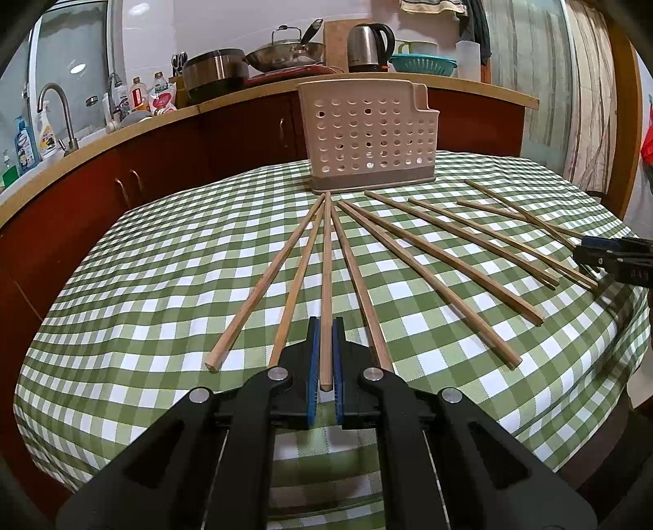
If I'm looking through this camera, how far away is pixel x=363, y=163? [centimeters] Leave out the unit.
29.6
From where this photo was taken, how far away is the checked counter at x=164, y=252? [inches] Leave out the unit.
9.8
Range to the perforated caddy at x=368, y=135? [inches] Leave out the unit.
10.9
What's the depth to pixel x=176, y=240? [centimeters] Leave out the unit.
26.7
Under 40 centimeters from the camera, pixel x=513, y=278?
Yes.
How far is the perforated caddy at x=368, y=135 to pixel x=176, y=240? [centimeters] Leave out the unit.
26.6
